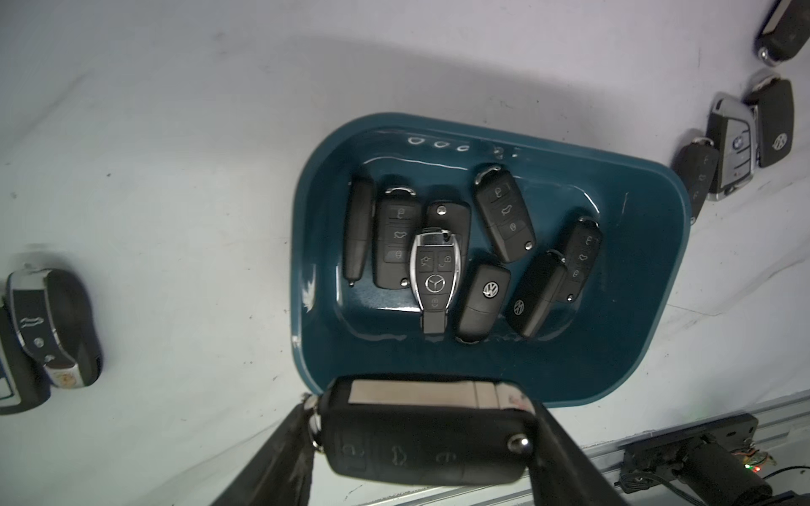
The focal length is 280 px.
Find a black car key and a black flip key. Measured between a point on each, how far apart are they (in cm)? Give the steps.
Black car key: pixel (499, 199), depth ≈ 19.6 cm
Black flip key: pixel (482, 302), depth ≈ 21.9 cm
Difference across the image ≈ 7.1 cm
Depth difference = 21.9 - 19.6 = 2.3 cm
Straight-line distance = sqrt(difference across the image^2 + depth difference^2) = sqrt(7.1^2 + 2.3^2) = 7.5 cm
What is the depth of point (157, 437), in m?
0.22
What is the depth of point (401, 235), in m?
0.19
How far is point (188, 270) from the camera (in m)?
0.19
